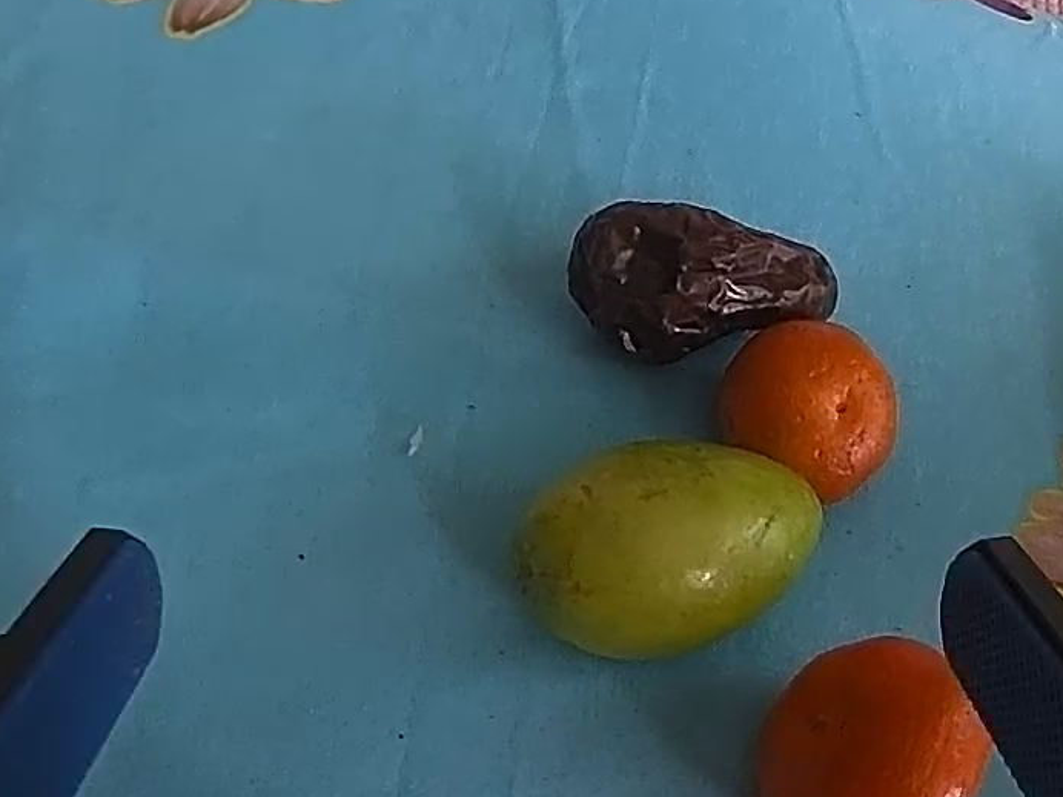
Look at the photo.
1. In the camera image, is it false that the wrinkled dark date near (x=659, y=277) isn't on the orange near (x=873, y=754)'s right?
No.
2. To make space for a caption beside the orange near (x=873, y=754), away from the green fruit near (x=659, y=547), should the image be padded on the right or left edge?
Right.
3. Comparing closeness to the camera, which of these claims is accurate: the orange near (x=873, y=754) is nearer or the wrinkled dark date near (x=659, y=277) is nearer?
The orange is nearer.
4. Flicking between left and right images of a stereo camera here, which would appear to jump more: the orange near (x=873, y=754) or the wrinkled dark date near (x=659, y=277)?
The orange.
